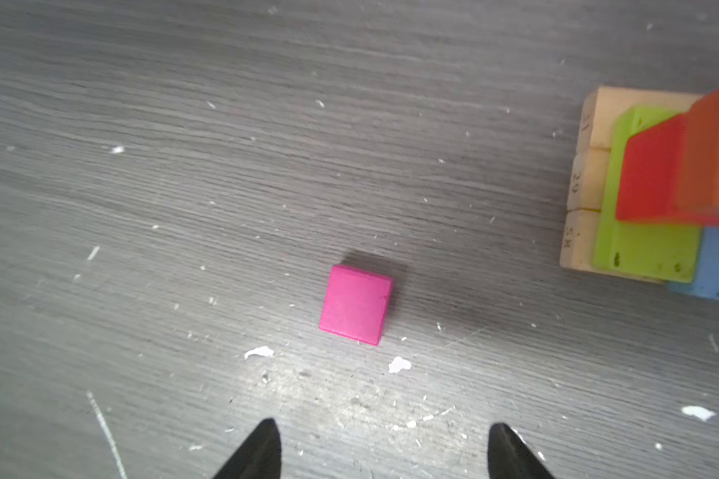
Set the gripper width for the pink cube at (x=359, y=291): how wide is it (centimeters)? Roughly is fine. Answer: 3 centimeters
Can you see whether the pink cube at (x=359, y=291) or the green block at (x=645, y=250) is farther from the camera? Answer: the pink cube
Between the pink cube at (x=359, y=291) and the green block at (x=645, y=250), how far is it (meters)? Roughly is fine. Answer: 0.11 meters
